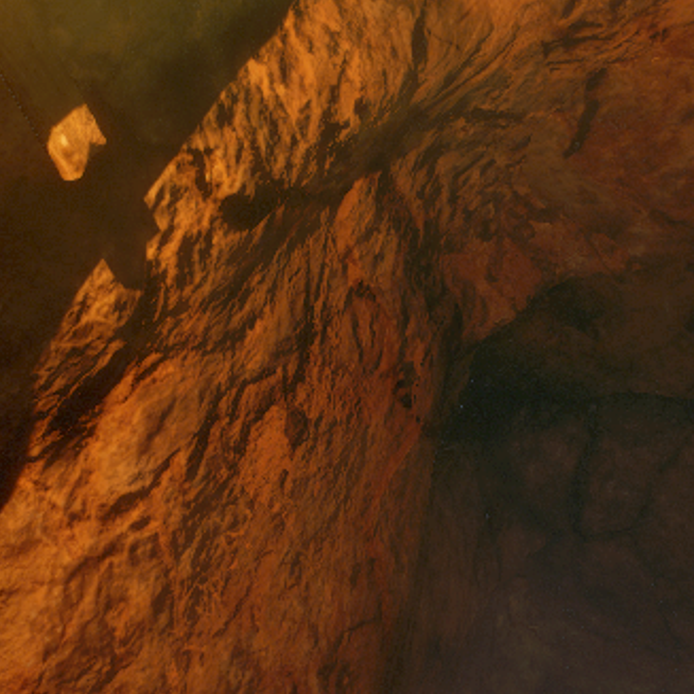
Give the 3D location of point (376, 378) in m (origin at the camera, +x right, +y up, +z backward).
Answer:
(0.16, -0.19, -3.98)

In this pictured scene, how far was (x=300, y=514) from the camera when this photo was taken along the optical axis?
11.5 feet

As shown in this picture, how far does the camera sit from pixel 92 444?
98.0 inches

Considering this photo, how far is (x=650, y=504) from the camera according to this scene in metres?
6.38

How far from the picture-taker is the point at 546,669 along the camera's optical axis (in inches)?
304

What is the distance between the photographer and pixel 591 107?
397 centimetres

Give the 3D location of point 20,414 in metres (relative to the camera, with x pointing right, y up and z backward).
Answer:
(-1.05, -0.22, -2.13)

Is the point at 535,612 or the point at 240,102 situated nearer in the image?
the point at 240,102

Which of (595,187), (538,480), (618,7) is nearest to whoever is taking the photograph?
(618,7)

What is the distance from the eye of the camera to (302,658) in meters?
3.44

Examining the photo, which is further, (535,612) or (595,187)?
(535,612)

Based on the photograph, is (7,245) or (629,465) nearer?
(7,245)

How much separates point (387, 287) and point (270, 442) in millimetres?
1278

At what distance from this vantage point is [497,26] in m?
3.32

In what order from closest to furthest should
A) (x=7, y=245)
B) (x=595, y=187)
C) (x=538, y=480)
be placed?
(x=7, y=245), (x=595, y=187), (x=538, y=480)

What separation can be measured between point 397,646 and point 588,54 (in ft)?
12.8

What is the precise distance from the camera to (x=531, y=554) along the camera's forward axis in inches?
275

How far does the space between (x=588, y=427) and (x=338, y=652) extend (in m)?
3.68

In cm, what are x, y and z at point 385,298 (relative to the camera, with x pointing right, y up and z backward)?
(21, 28, -402)

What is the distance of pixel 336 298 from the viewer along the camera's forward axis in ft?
11.8

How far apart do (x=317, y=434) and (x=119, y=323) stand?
146 centimetres

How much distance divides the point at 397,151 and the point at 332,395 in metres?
1.38

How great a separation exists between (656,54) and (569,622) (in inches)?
237
